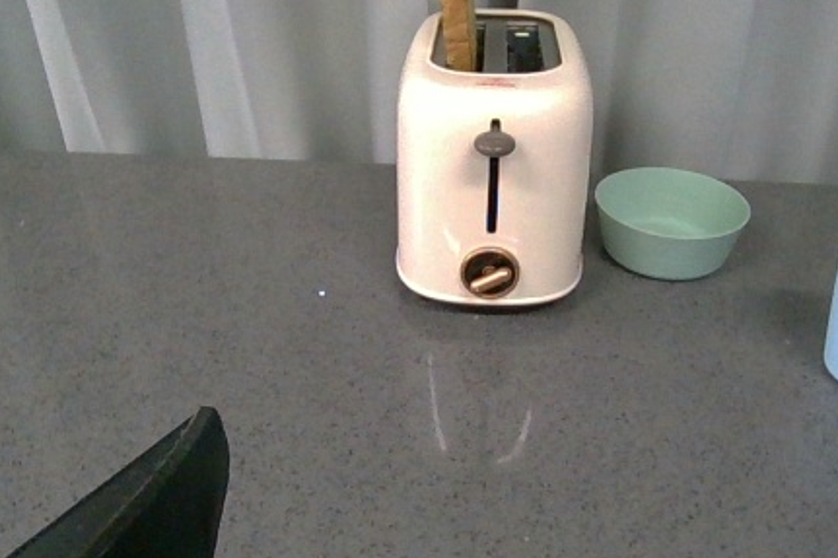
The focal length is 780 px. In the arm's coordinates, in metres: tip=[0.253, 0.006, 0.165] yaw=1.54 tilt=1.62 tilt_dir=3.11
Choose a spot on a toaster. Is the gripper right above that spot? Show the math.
Toaster: at (490, 158)
Spot straight below the gripper: below the image
Error right in the image ≈ 0.012 m
Error up in the image ≈ 0.375 m
Image right, in the arm's axes = (cos(yaw), sin(yaw)) = (cos(1.54), sin(1.54)) = (0.031, 1.000)
Image up, in the arm's axes = (-sin(yaw), cos(yaw)) = (-1.000, 0.031)
Move = error right * image right + error up * image up = 0.012 * (0.031, 1.000) + 0.375 * (-1.000, 0.031) = (-0.375, 0.024) m
Target = tip + move = (0.253, 0.006) + (-0.375, 0.024) = (-0.122, 0.030) m
Distance to move = sqrt((-0.375)^2 + 0.024^2) = 0.376 m
Lined up (within 0.02 m)? 0.376 >= 0.02, so no
